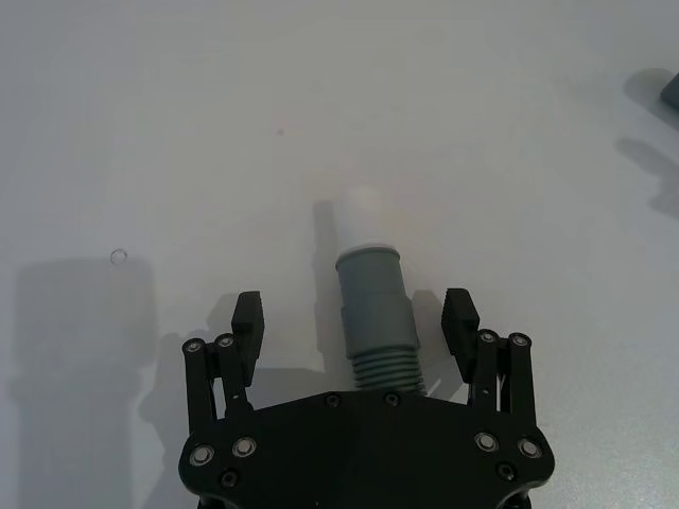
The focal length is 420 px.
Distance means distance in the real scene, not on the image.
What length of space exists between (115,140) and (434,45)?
0.560 feet

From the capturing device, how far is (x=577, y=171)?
0.200 meters

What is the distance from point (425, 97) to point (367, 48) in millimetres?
43

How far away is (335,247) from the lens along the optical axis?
186mm

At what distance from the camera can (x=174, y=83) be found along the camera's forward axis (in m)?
0.207

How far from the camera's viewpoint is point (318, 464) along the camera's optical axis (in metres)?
0.091

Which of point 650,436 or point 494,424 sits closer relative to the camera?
point 494,424

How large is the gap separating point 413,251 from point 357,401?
8.9 cm

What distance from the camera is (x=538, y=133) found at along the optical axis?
207 mm

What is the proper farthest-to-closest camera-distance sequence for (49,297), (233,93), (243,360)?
1. (233,93)
2. (49,297)
3. (243,360)

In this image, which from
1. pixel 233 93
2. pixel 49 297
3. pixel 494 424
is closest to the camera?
pixel 494 424

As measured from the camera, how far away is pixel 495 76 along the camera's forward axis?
0.717 feet

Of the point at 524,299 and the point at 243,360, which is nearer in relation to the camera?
the point at 243,360

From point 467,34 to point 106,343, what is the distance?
235mm

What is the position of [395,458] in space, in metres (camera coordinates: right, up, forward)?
(0.013, -0.045, 0.092)

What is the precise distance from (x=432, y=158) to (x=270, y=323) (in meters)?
0.109

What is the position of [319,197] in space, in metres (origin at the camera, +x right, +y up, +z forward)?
(-0.009, 0.027, 0.193)

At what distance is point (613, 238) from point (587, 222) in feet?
0.044

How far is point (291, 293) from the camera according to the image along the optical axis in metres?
0.179

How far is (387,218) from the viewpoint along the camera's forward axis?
0.618ft

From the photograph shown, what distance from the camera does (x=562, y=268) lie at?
7.21 inches

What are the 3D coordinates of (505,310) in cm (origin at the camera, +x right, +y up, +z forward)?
(7.0, -2.3, 17.6)

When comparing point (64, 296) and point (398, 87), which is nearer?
point (64, 296)
